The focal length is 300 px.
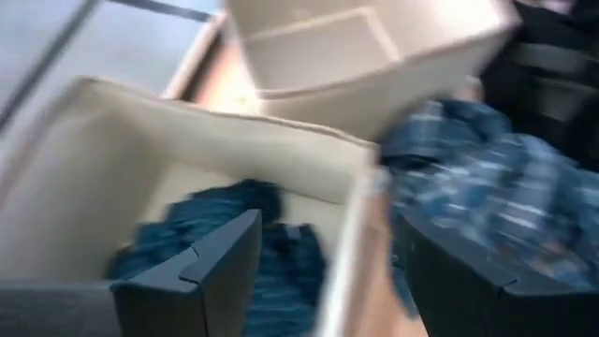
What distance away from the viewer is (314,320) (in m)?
0.341

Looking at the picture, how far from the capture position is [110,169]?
33.3 centimetres

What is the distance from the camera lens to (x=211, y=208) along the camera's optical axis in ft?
1.240

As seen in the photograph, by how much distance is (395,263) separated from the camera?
399 millimetres

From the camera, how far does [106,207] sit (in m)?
0.345

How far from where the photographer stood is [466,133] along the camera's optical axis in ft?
1.221

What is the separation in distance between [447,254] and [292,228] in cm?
31.8

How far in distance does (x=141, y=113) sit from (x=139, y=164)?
0.254 ft

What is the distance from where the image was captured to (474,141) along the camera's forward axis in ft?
1.211

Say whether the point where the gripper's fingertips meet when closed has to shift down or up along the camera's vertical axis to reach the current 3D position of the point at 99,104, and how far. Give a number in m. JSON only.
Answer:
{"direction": "up", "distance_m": 0.084}

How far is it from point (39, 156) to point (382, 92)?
0.325 meters

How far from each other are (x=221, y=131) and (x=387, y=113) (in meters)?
0.197

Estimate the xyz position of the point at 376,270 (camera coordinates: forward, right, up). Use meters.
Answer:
(0.412, 0.101, -0.134)

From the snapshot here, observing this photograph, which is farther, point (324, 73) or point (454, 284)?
point (324, 73)

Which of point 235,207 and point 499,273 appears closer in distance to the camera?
point 499,273

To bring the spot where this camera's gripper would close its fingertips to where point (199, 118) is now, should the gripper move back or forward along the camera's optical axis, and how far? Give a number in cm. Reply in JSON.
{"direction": "forward", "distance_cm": 18.6}

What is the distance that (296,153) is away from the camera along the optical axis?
30.6 centimetres

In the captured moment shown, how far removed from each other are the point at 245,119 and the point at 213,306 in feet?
0.741

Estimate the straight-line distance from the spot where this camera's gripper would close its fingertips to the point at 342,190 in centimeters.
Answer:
25.8

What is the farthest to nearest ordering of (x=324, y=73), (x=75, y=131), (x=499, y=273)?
1. (x=324, y=73)
2. (x=75, y=131)
3. (x=499, y=273)

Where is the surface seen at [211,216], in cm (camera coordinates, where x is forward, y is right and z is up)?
(37.2, -11.1, -5.6)

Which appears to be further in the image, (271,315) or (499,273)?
(271,315)

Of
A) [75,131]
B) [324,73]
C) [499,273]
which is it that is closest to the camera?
[499,273]

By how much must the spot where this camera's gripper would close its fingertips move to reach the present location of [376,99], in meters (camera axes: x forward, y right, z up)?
(0.214, 0.069, 0.096)

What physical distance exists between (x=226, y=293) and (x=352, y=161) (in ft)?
0.768

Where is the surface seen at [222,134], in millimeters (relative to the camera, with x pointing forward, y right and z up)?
(312, -83, 38)

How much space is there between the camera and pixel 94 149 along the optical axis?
30.5cm
